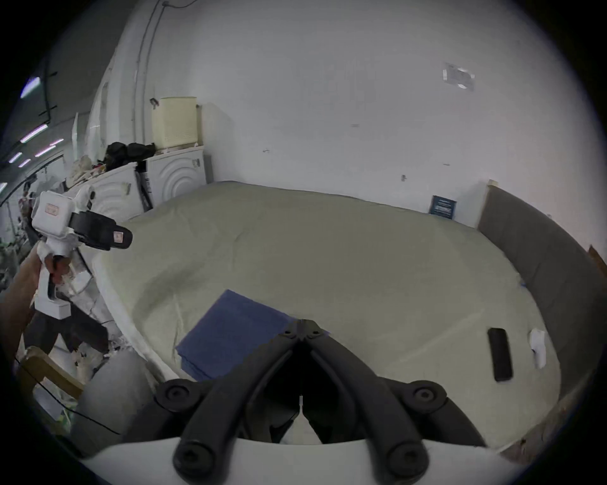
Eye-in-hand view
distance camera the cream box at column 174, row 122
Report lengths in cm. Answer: The cream box at column 174, row 122 sits about 100.6 cm away.
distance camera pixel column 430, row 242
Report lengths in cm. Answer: Pixel column 430, row 242 sits about 61.1 cm away.
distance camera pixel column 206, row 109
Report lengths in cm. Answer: Pixel column 206, row 109 sits about 119.2 cm away.
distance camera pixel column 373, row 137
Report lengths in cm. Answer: Pixel column 373, row 137 sits about 92.2 cm away.
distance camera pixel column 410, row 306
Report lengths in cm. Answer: Pixel column 410, row 306 sits about 36.0 cm away.
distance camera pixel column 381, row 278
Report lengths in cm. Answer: Pixel column 381, row 278 sits about 44.6 cm away.
